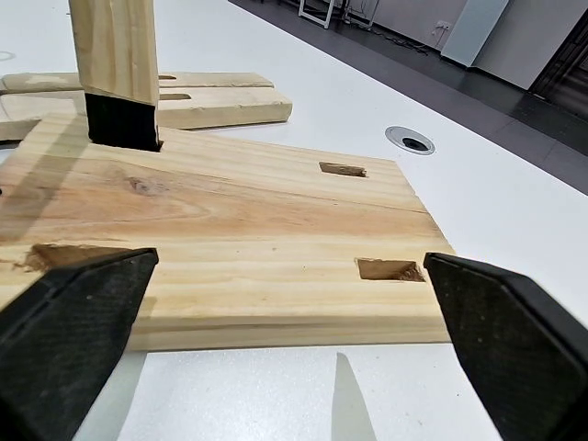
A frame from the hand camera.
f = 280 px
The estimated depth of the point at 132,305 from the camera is 8.2 cm.
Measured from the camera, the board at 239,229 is 13.6 cm away.
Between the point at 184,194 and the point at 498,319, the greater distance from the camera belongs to the point at 184,194.
